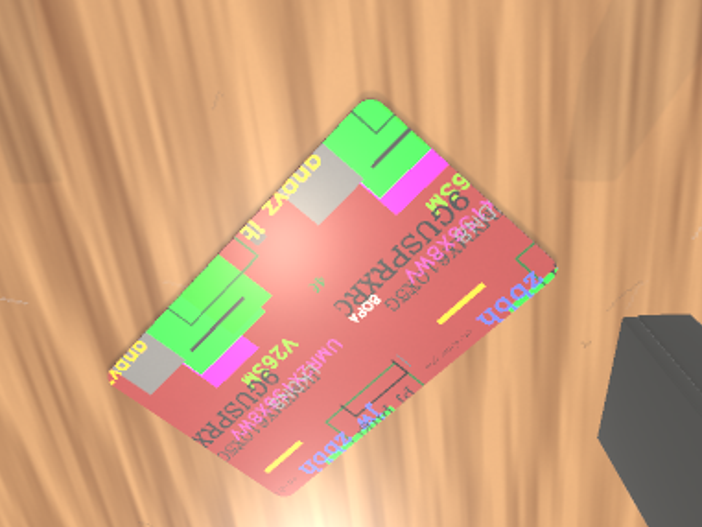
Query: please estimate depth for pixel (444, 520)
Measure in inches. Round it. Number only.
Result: 7
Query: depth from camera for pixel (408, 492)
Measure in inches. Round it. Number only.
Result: 7
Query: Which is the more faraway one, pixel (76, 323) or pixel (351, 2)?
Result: pixel (76, 323)
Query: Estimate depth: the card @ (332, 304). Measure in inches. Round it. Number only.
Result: 6
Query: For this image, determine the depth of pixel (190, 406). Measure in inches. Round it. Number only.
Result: 6
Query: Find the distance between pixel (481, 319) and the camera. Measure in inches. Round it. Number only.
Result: 6
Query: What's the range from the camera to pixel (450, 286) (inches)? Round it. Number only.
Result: 6
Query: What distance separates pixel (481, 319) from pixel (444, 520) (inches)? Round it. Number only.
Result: 2
